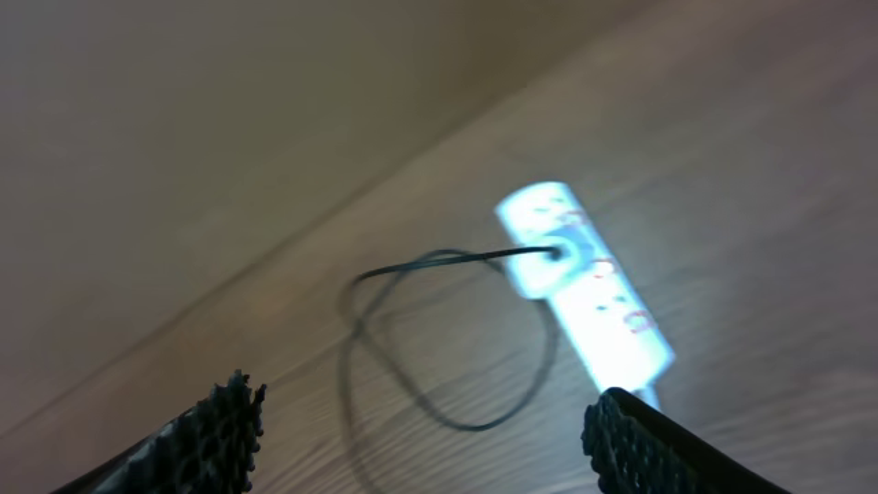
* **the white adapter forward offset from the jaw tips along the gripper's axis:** 0.289 m
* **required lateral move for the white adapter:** right
